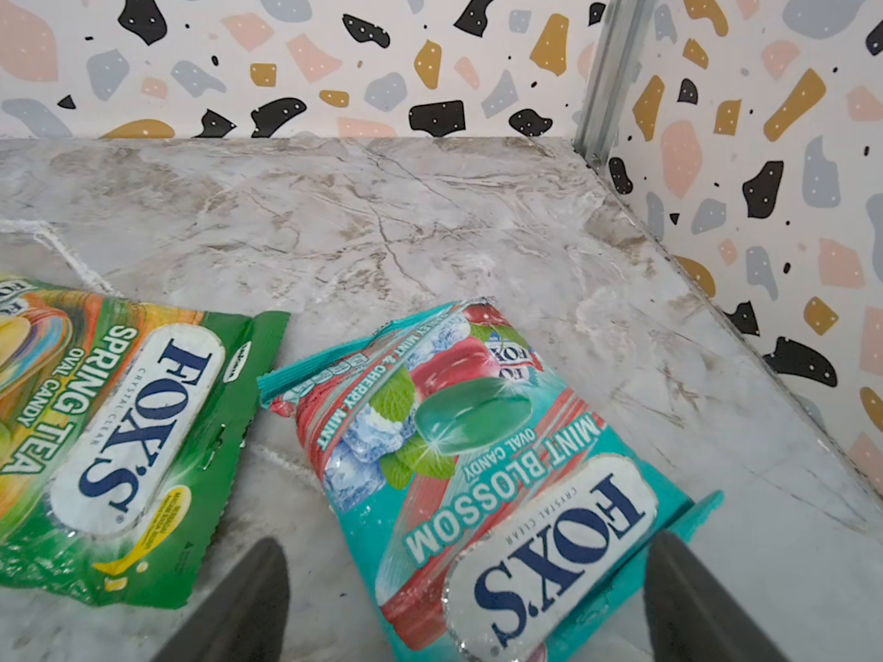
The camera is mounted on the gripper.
Looking through the camera, the green packet at (11,423) is about 7.7 in away.
Taken left-right from the claw, the green packet at (11,423) is located 6.6 in to the left.
